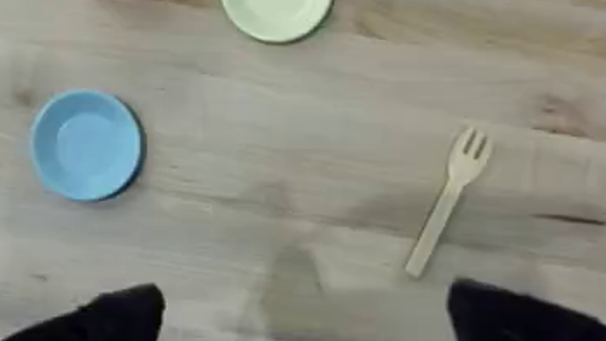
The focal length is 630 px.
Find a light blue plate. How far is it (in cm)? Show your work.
Position in the image: (87, 134)
Edge pixels: (32, 145), (141, 145)
Apparent size = 141 - 32 = 109 px
Actual size ≈ 7.8 cm
Distance from the camera = focal length × actual size / apparent size = 630 × 7.8 / 109 = 45.1 cm
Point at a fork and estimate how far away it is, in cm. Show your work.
Position in the image: (471, 151)
Edge pixels: (410, 275), (481, 133)
Apparent size = √((481 - 410)² + (275 - 133)²) = 159 px
Actual size ≈ 11.3 cm
Distance from the camera = focal length × actual size / apparent size = 630 × 11.3 / 159 = 44.8 cm
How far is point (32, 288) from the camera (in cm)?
46.3
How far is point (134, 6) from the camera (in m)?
0.45
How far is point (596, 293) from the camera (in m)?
0.45
